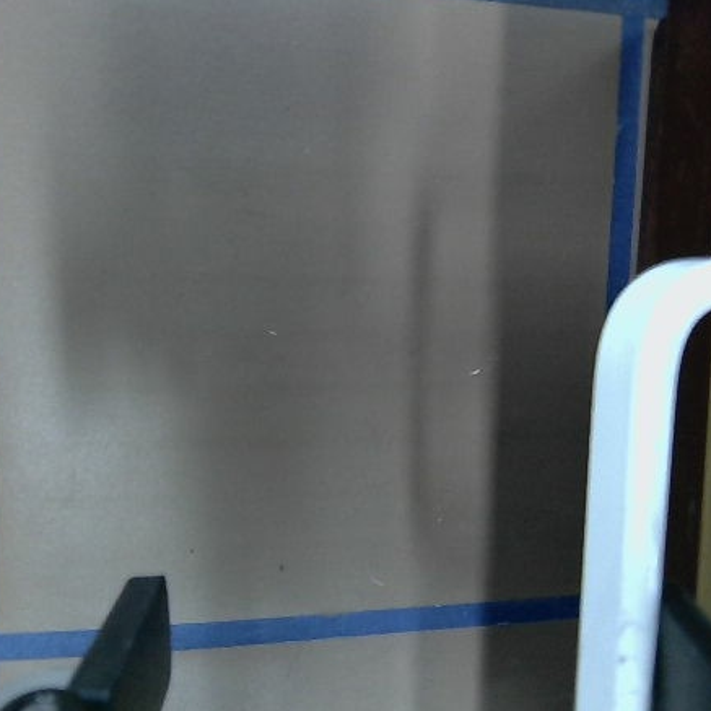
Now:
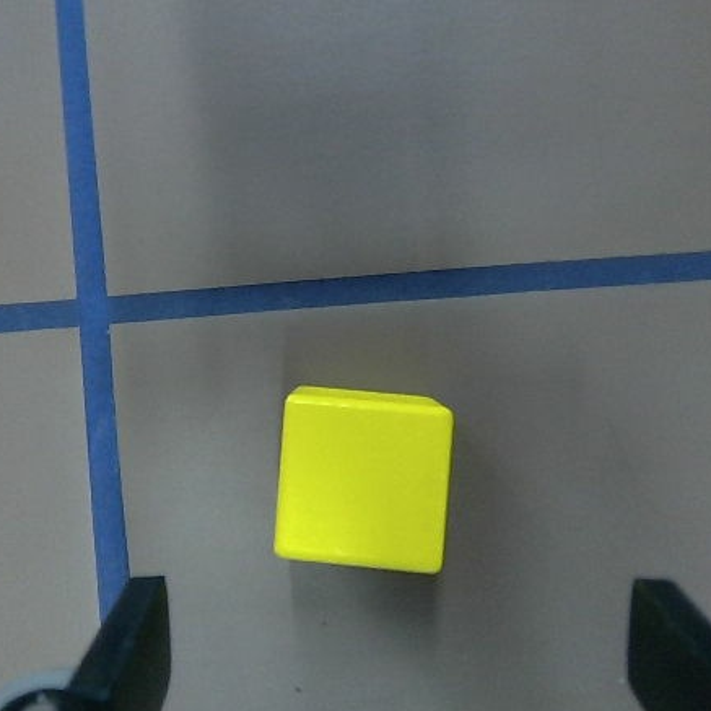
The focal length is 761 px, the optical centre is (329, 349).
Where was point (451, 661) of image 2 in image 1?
out of view
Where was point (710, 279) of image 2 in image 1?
out of view
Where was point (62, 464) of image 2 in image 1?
out of view
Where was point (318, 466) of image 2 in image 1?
out of view
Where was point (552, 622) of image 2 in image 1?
out of view
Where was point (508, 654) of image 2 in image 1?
out of view
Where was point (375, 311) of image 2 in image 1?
out of view
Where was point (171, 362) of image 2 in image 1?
out of view
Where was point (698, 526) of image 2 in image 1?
out of view
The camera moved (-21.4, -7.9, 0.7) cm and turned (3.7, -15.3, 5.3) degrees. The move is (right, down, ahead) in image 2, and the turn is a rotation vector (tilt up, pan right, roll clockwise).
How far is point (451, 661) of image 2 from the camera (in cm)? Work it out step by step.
In image 1: out of view, so can't triangulate
Estimated depth ≈ 28.0 cm
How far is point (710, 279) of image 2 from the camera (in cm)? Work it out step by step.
In image 1: out of view, so can't triangulate
Estimated depth ≈ 26.9 cm
